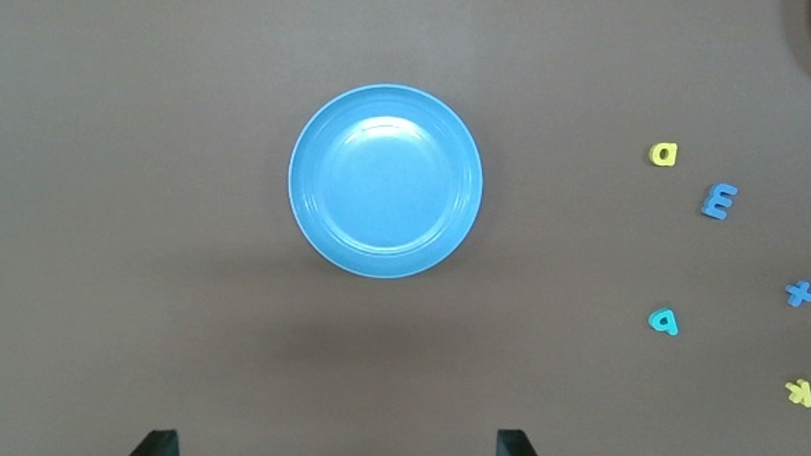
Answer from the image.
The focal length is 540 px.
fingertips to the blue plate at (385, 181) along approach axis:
411mm
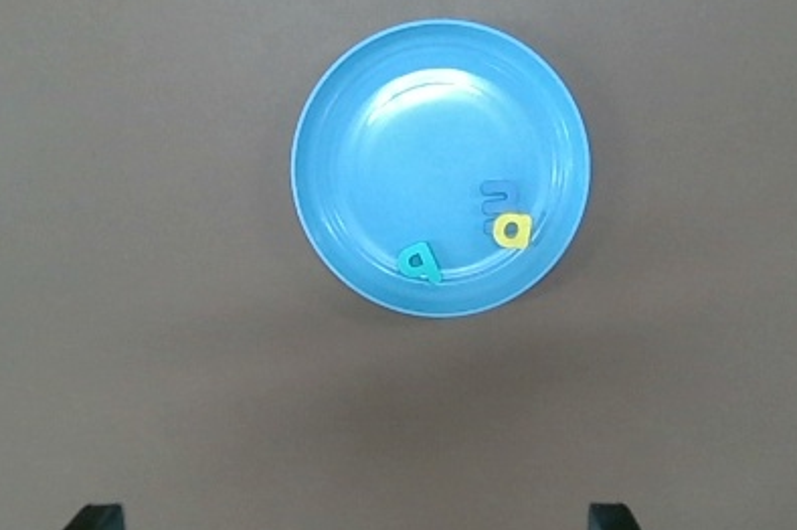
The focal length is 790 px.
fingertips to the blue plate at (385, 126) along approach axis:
381mm
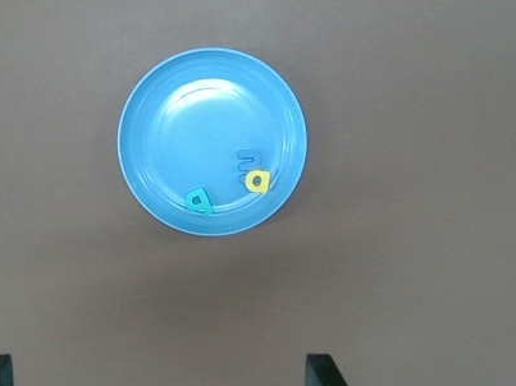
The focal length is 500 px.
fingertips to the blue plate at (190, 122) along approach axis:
380mm
